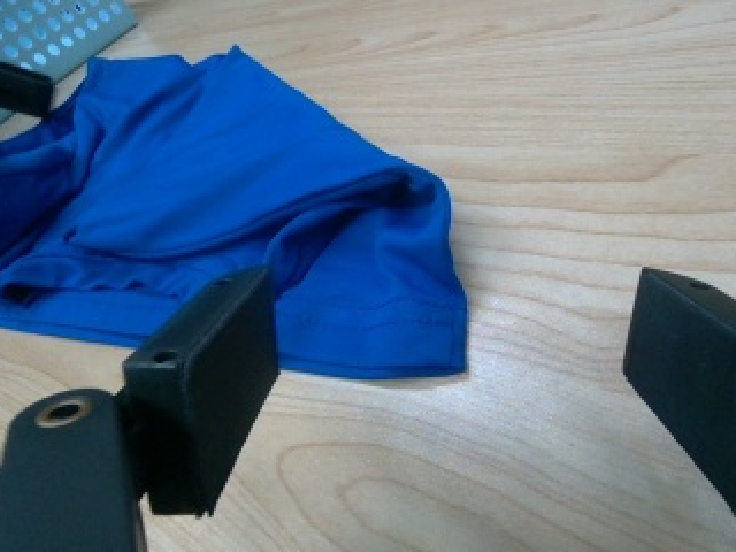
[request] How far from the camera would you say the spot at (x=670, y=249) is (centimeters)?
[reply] Approximately 13.0 cm.
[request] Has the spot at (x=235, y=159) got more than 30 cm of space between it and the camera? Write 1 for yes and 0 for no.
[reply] 0
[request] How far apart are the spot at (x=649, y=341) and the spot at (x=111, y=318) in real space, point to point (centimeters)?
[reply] Looks like 19.0 cm.
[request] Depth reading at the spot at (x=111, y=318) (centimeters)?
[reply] Somewhere near 20.2 cm.
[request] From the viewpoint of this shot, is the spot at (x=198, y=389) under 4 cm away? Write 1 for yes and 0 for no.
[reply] 0
